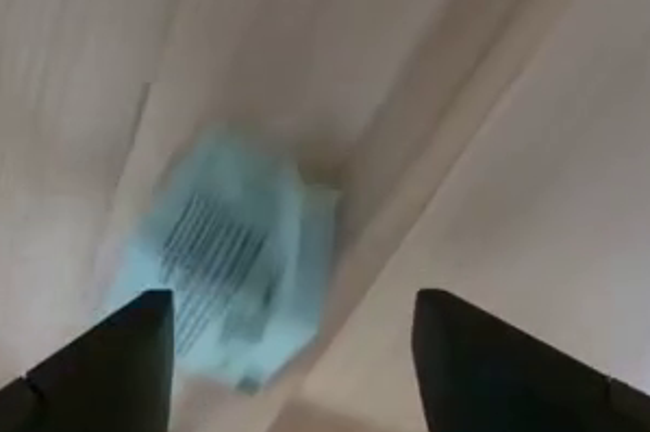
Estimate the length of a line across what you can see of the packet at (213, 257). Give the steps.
Actual size ≈ 3.6 cm
Endpoints: (139, 220), (323, 312)
Apparent size = sqrt((323 - 139)^2 + (312 - 220)^2) = 206 px
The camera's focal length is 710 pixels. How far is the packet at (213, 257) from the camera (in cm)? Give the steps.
Distance from the camera = focal length * actual size / apparent size = 710 * 3.6 / 206 = 12.4 cm
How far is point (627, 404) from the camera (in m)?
0.07
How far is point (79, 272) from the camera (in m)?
0.13
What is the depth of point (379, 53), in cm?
9.9
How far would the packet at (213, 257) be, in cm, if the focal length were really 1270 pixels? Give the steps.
Distance from the camera = focal length * actual size / apparent size = 1270 * 3.6 / 206 = 22.2 cm
